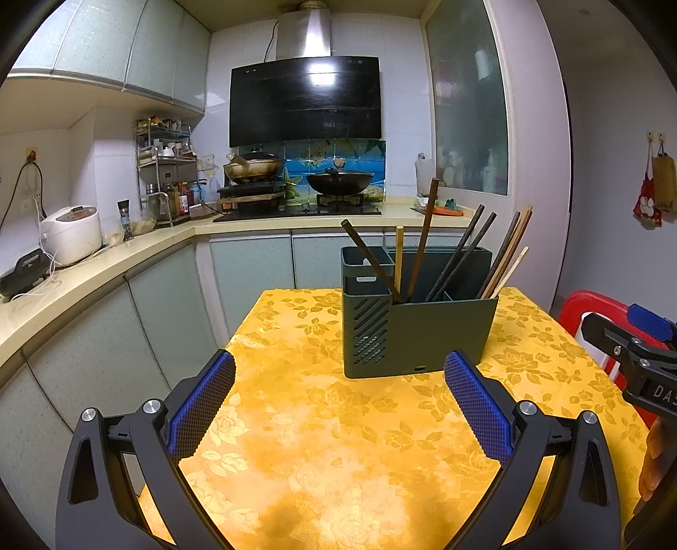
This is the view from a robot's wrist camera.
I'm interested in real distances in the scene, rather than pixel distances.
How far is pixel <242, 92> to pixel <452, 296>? 58.5 inches.
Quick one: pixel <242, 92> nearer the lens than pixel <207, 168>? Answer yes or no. Yes.
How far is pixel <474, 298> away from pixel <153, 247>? 35.6 inches.
